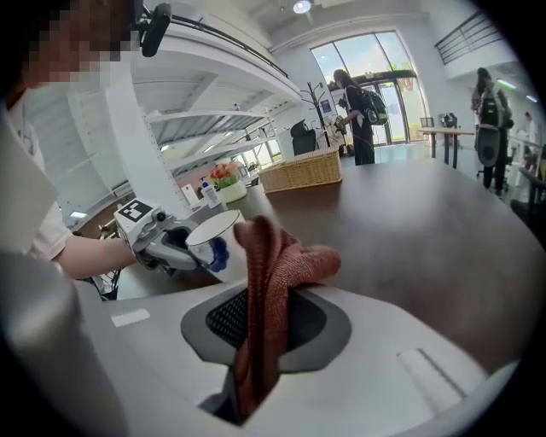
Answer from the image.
Is it the spot at <352, 122> or the spot at <166, 224> that's closer to the camera? Answer: The spot at <166, 224>
Give the depth of the spot at <340, 143> relative to the camera. Answer: 414 centimetres
Which is closer: the spot at <183, 174>, the spot at <170, 237>? Answer: The spot at <170, 237>
Find the depth of the spot at <235, 149>. Answer: 156 centimetres
I'm wondering how far the spot at <166, 224> is from the spot at <373, 201>. Answer: 44 centimetres
distance from the spot at <170, 237> to the spot at <340, 143>? Answer: 551 centimetres
The spot at <373, 201> — depth? Answer: 24 centimetres
What's the spatial distance between the spot at <183, 174> and the spot at <235, 149>? Answer: 74 centimetres
